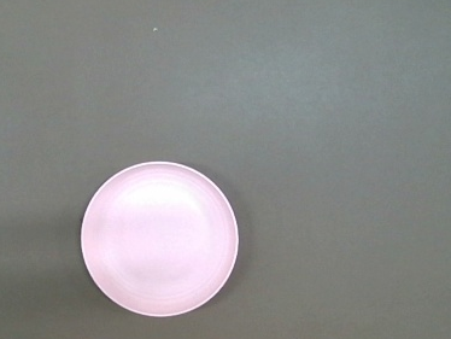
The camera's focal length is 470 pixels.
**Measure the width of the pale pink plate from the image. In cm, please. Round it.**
Maybe 20 cm.

